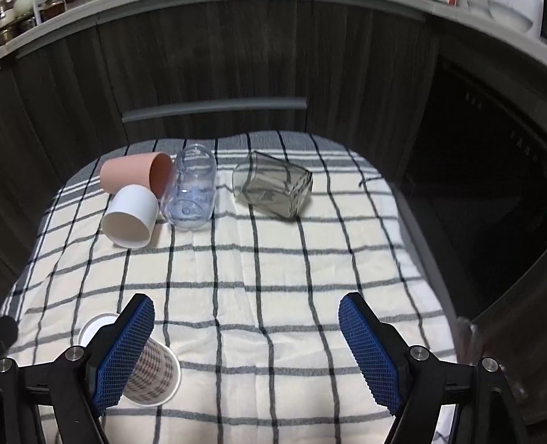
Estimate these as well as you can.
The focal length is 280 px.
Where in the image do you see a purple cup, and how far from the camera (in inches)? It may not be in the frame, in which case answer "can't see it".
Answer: can't see it
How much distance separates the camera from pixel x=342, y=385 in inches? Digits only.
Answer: 9.1
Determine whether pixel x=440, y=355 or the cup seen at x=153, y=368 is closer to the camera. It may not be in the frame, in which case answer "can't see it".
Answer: cup seen at x=153, y=368
